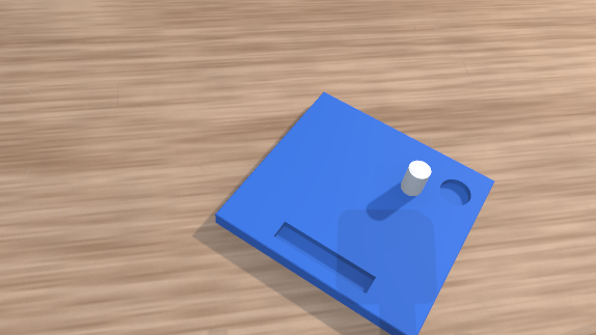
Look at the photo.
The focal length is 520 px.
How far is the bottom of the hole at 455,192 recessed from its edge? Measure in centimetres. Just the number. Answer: 0.4
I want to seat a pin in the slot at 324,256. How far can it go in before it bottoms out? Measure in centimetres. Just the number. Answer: 0.5
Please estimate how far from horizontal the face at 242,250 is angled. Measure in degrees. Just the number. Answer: 0
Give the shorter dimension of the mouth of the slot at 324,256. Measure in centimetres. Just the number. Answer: 1.1
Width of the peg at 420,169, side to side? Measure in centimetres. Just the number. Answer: 1.2
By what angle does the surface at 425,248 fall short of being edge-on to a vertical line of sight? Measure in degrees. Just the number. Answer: 90
